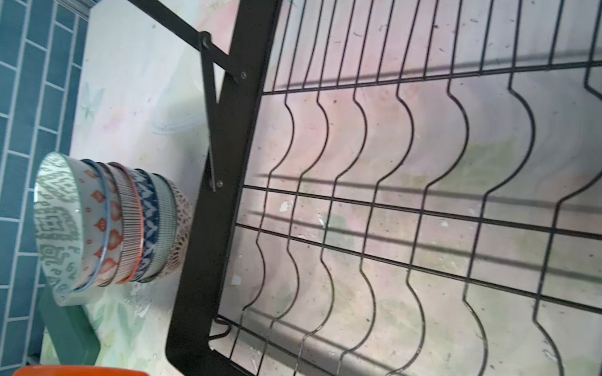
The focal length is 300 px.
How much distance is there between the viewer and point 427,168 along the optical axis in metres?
0.23

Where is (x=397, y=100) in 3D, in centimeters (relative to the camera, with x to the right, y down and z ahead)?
(7.7, -6.3, 25.3)

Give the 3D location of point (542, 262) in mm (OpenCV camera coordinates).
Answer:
(148, 43, 185)

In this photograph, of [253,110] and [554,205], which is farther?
[253,110]

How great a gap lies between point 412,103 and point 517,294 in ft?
0.47

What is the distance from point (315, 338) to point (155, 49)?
48.5 cm

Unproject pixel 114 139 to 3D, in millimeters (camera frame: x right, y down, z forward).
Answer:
(-330, -78, 537)

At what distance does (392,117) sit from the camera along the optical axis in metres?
0.25

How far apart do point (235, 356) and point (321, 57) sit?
0.29 metres

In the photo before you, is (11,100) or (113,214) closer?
(113,214)

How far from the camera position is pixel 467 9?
24.0 centimetres

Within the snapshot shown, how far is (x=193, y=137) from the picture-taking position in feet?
1.34

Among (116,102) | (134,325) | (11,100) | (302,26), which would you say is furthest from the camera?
(11,100)

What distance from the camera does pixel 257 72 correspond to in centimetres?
30.4

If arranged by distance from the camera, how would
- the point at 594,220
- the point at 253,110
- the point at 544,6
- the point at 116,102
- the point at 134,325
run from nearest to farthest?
the point at 594,220, the point at 544,6, the point at 253,110, the point at 134,325, the point at 116,102

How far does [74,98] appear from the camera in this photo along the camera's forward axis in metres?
0.71

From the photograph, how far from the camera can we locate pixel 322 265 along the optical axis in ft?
0.85

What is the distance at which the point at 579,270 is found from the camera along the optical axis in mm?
176

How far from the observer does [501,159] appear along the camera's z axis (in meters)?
0.21

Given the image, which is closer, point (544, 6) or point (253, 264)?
point (544, 6)

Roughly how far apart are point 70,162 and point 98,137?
386 millimetres

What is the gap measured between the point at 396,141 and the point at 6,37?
0.80 m

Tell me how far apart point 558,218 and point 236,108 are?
25.2 centimetres
